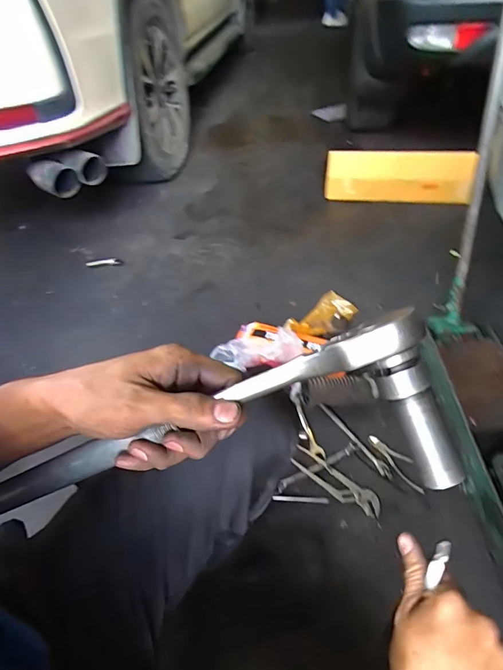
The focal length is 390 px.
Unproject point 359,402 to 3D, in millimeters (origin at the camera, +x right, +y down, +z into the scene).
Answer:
(275, 172, 1001)

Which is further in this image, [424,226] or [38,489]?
[424,226]

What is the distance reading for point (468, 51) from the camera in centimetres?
127.9

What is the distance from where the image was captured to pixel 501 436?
78.4 cm

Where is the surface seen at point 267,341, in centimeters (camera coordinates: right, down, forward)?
(4.5, 1.7, 109.3)

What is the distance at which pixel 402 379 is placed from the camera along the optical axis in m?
0.218

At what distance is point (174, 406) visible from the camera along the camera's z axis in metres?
0.247

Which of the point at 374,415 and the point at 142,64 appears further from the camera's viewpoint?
the point at 142,64

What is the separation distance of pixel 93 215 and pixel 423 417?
1.784 meters

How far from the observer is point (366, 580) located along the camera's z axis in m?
0.668

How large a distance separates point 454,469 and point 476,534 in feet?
2.229

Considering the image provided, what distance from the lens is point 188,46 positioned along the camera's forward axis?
2.273m

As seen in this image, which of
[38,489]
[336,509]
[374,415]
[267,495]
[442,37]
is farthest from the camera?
[442,37]

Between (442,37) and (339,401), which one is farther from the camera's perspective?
(442,37)

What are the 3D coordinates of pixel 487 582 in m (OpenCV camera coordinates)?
(0.430, 0.450, 0.715)

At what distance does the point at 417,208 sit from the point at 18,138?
4.778ft

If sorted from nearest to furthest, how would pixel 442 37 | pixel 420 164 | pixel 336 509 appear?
pixel 336 509 < pixel 442 37 < pixel 420 164

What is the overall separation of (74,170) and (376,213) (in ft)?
3.994

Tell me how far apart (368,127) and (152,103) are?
47.19 inches

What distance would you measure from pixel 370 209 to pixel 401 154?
0.250 m

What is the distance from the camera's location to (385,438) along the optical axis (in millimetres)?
926

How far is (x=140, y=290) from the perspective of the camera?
144.3cm

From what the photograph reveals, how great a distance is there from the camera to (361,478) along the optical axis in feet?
2.894
